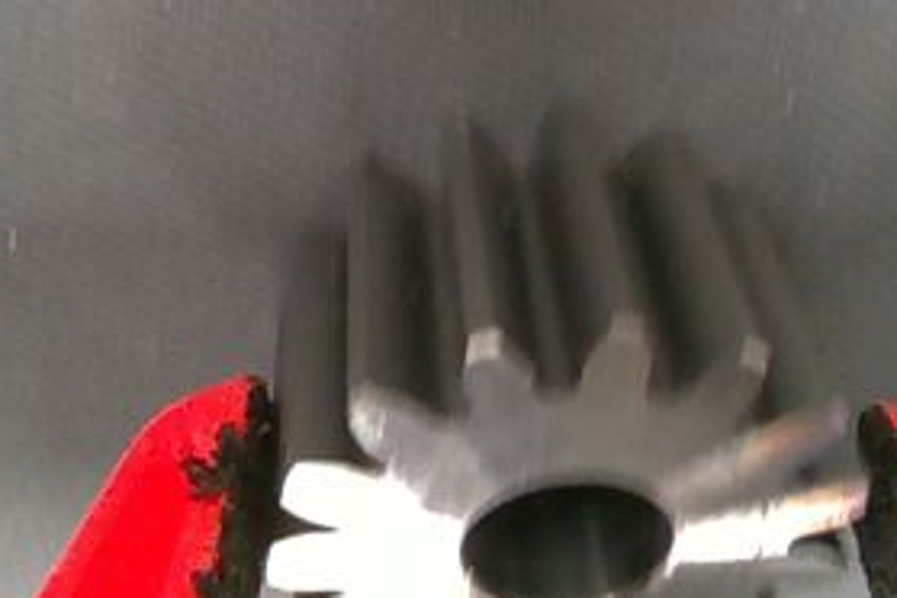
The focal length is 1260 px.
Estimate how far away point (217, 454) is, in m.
0.083
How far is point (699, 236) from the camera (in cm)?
8.7
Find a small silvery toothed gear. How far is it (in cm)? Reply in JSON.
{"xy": [567, 442], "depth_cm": 7.7}
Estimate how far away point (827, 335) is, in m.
0.110
